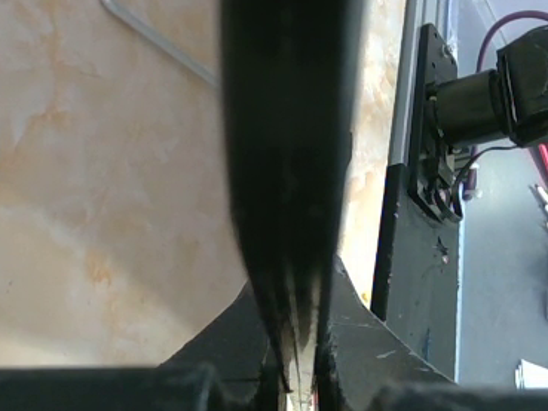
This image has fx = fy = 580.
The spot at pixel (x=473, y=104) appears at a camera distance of 19.1 in.
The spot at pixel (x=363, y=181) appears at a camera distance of 16.4 in.
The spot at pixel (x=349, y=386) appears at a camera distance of 2.8 in.
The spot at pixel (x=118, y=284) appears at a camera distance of 9.3 in.
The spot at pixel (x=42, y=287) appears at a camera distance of 8.3 in.
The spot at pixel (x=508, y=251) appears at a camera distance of 25.9 in.
